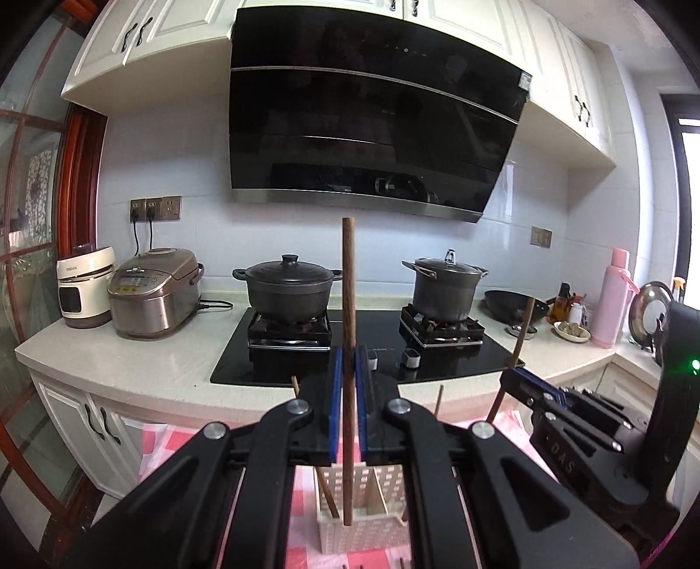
> Which one's further back, the brown wooden chopstick at (348, 307) or the black hob at (438, 359)?
The black hob is farther.
> is the counter at (145, 363) behind the rice cooker at (153, 298) depth-wise
Reply YES or NO.
NO
> What's the range from the camera to the range hood at (372, 131), in cm? A rough figure will do.
Roughly 69 centimetres.
> What depth does the camera see the point at (434, 217) at, in cm? A rough figure will do.
It's about 101 centimetres away.
> What distance separates the brown wooden chopstick at (348, 307) from the counter at (145, 363), in cm? A rough figure will do.
The distance is about 62 centimetres.
> Camera-to-point at (286, 229) range, in cm? A rough figure will do.
The point at (286, 229) sits about 94 centimetres away.
> Between the point at (351, 165) and the point at (212, 256), which is at greater depth?
Farther: the point at (212, 256)
> Find the distance between the black hob at (438, 359) and the point at (286, 229). I need it in cm. A rough figure will do.
Straight line: 66 centimetres.
